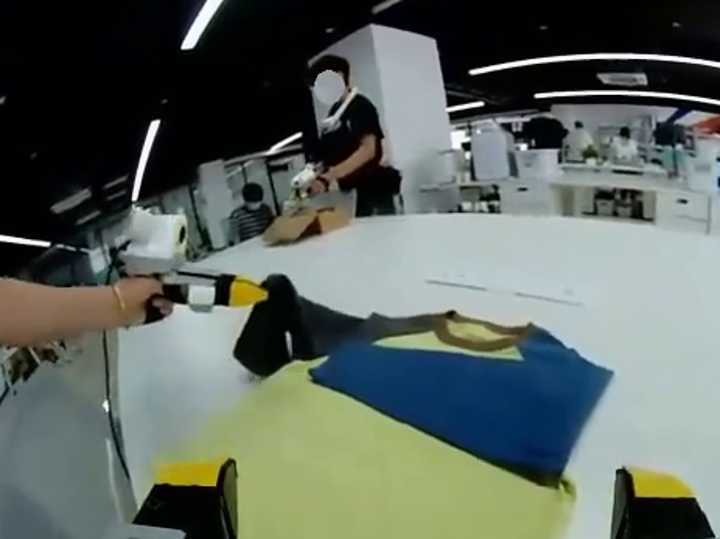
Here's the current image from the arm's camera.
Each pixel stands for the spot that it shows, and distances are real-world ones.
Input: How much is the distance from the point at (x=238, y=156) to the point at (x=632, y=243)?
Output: around 5.824 meters
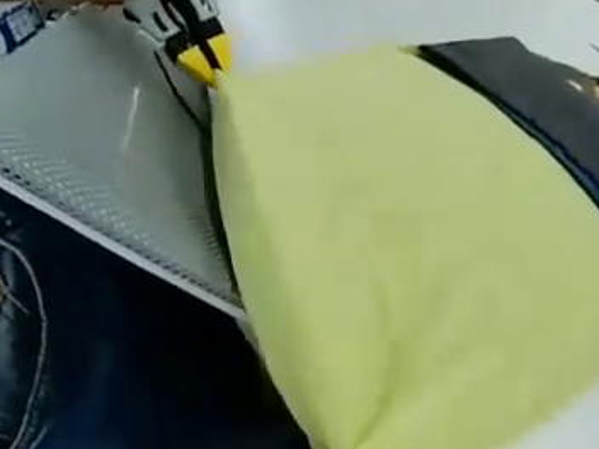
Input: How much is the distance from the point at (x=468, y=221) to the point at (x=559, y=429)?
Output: around 0.116 meters
